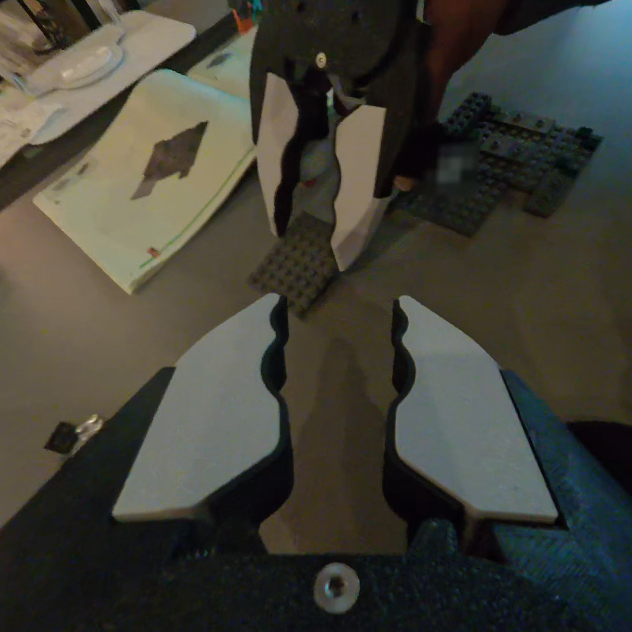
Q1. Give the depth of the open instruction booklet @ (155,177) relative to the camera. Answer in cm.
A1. ~33.3 centimetres

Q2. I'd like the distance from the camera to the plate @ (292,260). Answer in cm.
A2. ~25.3 centimetres

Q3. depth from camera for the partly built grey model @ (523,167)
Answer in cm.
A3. ~24.7 centimetres

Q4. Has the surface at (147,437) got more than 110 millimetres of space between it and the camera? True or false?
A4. False

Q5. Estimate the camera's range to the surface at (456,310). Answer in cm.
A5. ~21.2 centimetres

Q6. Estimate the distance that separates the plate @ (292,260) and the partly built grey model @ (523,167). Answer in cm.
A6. ~16.6 centimetres

